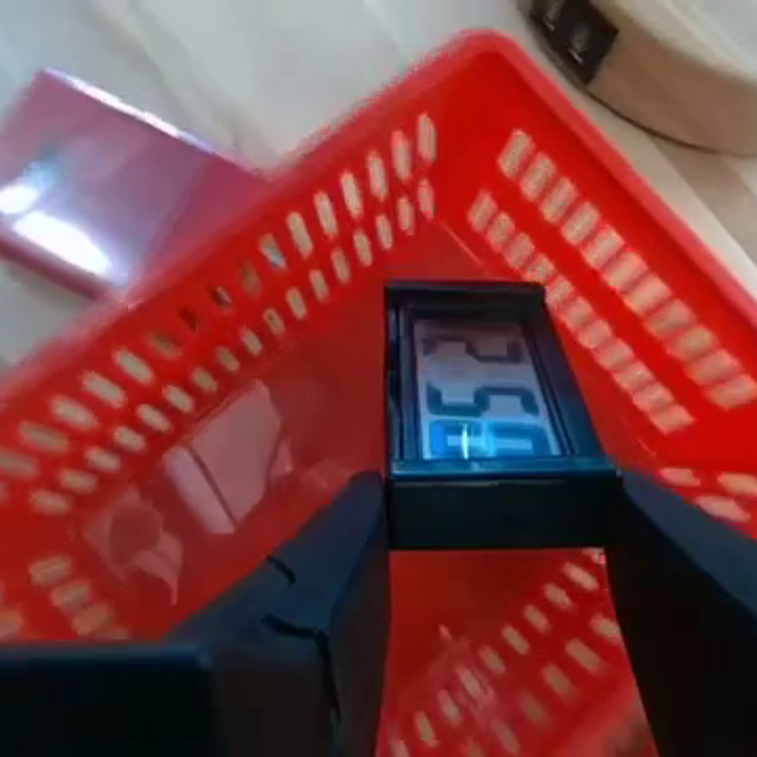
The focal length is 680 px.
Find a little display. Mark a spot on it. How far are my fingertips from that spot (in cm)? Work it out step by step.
Where the fingertips would meet: at (511, 495), depth ~ 10.9 cm
Little display: at (484, 417), depth ~ 10.8 cm
Ahead = object depth - fingertip depth = 10.8 - 10.9 = -0.1 cm
Right of the fingertips ~ -0.4 cm
Down from the fingertips ~ -1.2 cm
Straight-line distance = sqrt(ahead**2 + right**2 + down**2) = sqrt((-0.1)**2 + (-0.4)**2 + (-1.2)**2) = 1.3 cm
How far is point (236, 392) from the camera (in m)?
0.169
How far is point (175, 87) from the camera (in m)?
0.185
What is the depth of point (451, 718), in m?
0.159
